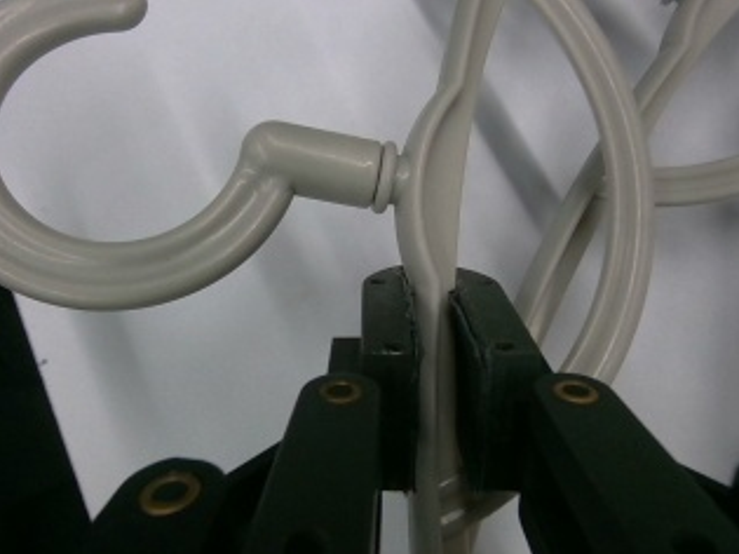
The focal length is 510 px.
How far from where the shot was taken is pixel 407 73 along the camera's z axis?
5.99 inches

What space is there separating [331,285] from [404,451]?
0.224 ft

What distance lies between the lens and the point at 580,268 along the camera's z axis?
136 millimetres

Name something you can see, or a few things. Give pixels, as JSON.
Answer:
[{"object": "hanger", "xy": [437, 210]}]

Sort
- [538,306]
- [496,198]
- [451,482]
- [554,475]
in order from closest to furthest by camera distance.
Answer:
[554,475], [451,482], [538,306], [496,198]

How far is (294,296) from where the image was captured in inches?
5.51

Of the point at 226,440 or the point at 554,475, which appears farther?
the point at 226,440

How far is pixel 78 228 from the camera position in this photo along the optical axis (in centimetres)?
14.7

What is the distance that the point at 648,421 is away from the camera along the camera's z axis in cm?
12.9

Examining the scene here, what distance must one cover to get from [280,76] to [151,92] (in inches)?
1.55

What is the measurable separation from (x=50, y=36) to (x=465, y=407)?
90 millimetres

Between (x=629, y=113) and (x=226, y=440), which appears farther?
(x=226, y=440)

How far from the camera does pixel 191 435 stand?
133mm

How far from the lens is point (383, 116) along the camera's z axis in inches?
5.90

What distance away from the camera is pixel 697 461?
0.126m

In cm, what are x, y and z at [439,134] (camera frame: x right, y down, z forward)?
(1.3, -2.6, 9.3)

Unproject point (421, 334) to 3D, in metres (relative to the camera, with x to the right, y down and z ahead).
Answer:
(0.009, 0.010, 0.092)

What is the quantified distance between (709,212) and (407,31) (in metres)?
0.102
